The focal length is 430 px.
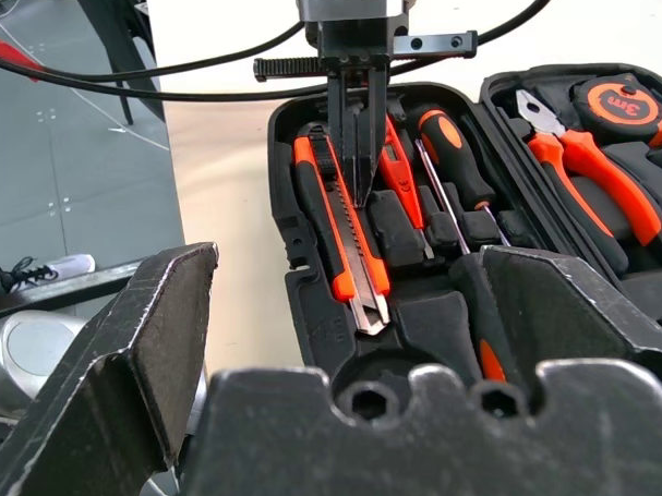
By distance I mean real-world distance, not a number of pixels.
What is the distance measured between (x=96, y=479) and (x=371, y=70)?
0.204 m

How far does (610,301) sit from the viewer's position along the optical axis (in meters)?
0.066

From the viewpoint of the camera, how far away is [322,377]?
52 mm

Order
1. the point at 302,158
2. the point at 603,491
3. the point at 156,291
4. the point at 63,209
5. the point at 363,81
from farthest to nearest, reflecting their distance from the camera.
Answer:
1. the point at 63,209
2. the point at 302,158
3. the point at 363,81
4. the point at 156,291
5. the point at 603,491

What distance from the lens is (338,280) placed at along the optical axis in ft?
0.705

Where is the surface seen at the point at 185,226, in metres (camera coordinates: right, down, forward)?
(-0.089, -0.014, 0.265)

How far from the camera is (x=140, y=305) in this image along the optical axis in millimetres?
65

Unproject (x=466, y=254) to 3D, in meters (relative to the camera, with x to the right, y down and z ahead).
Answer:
(0.070, 0.003, 0.224)

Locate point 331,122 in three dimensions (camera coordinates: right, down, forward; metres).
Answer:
(0.000, -0.068, 0.235)

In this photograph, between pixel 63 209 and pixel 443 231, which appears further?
pixel 63 209

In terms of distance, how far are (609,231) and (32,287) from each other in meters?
1.143

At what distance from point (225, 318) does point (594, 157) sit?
0.778 feet

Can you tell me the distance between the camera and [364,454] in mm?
42

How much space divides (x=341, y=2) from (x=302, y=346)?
0.149m

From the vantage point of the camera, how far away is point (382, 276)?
22.1 cm

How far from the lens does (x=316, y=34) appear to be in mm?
207

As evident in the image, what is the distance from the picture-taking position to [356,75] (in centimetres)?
21.9

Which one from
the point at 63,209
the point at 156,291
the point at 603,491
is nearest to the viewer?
the point at 603,491

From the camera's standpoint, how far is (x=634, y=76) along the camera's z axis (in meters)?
0.317

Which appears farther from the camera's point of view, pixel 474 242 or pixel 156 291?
pixel 474 242

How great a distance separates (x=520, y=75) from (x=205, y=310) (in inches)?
12.03

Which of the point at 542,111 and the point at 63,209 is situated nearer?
the point at 542,111
